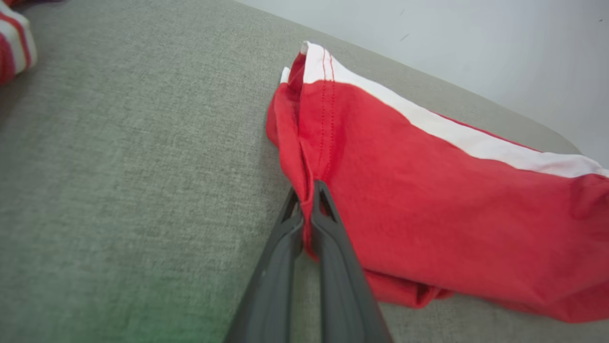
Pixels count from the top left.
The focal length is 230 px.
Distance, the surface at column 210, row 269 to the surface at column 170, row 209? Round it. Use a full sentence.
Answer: The surface at column 170, row 209 lies at a distance from the surface at column 210, row 269 of about 3 centimeters.
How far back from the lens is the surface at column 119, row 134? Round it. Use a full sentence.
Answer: The camera sees the surface at column 119, row 134 at a depth of 11 centimeters.
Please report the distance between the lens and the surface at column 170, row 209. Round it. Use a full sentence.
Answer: Relative to the camera, the surface at column 170, row 209 sits at a depth of 10 centimeters.
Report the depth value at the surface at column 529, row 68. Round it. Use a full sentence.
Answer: The range from the camera to the surface at column 529, row 68 is 51 centimeters.
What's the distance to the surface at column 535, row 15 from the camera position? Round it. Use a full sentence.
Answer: The surface at column 535, row 15 sits 43 centimeters from the camera.
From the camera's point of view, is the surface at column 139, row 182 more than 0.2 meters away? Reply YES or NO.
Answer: NO.
